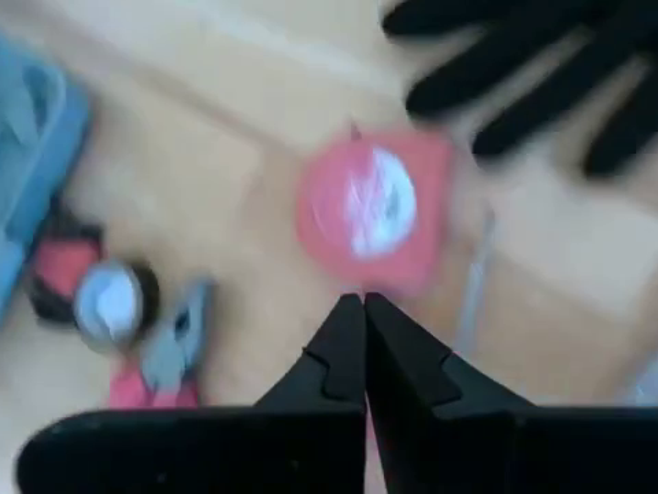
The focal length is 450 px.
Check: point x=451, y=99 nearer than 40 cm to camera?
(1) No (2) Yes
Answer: 2
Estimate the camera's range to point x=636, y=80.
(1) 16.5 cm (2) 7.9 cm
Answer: 1
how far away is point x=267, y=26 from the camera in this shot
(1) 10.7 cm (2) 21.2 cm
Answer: 2
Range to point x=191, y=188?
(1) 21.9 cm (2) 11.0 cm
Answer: 1
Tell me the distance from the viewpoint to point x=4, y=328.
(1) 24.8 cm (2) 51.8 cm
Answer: 1
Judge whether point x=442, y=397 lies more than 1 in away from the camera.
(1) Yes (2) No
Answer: 1
